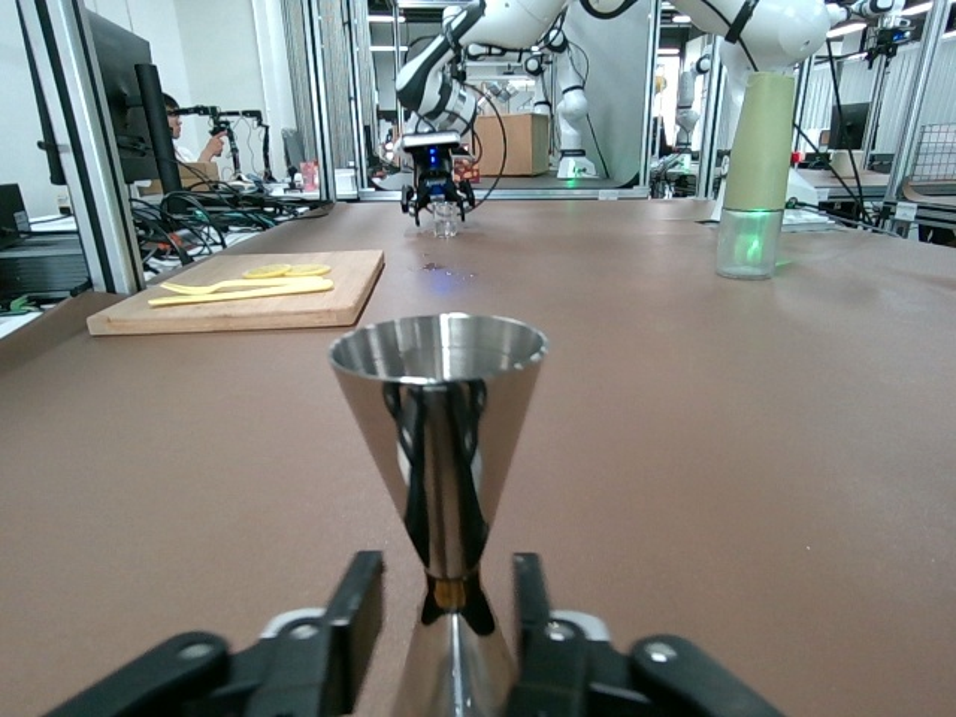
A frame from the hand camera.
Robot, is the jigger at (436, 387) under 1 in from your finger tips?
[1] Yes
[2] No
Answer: [2] No
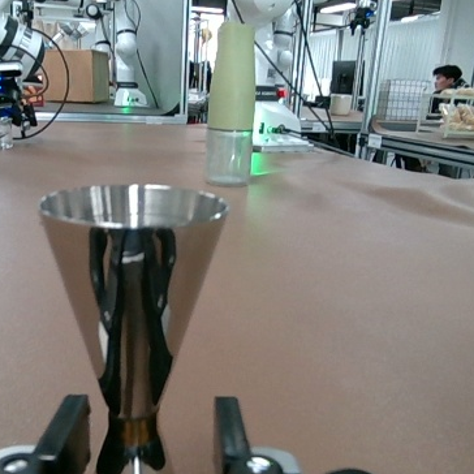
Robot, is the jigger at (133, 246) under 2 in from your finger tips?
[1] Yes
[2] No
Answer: [2] No
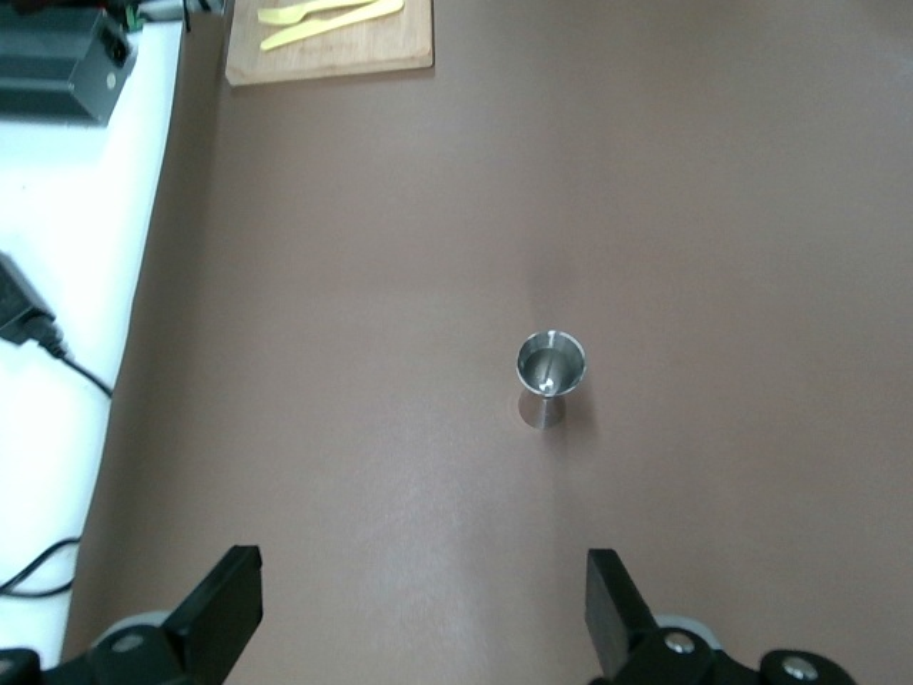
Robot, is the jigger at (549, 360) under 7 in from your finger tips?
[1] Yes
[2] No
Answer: [2] No
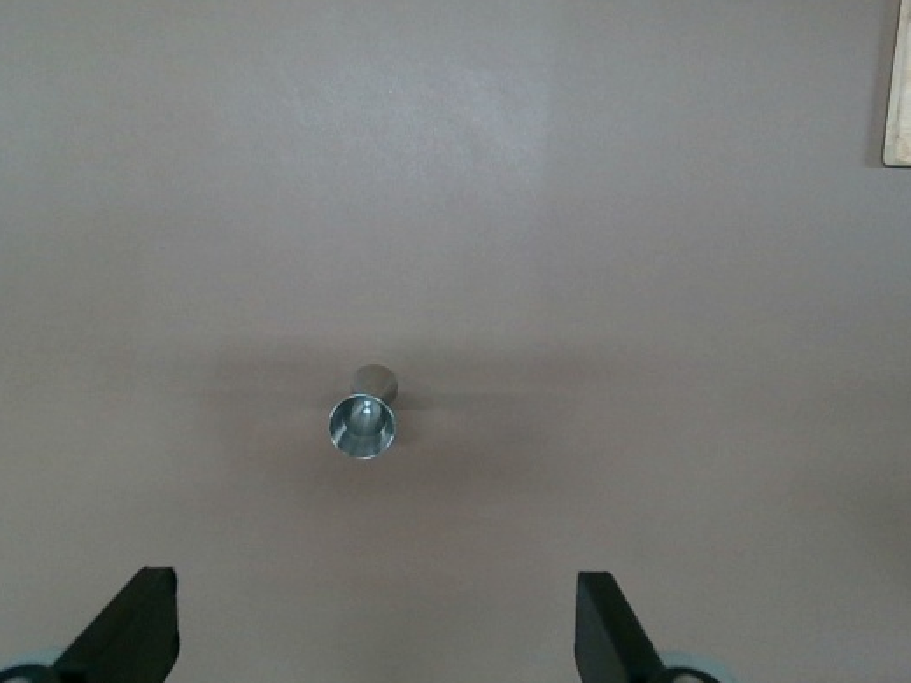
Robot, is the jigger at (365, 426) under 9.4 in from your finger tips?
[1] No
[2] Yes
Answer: [1] No
